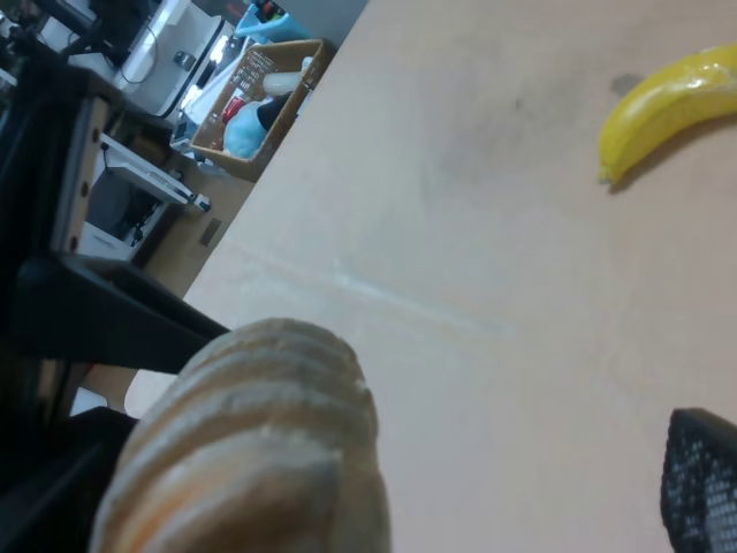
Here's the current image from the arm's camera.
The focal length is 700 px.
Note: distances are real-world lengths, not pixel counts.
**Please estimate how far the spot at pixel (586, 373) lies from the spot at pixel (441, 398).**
9.6 centimetres

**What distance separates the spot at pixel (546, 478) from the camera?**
36.2 centimetres

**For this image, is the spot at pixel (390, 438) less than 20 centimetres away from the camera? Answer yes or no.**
No

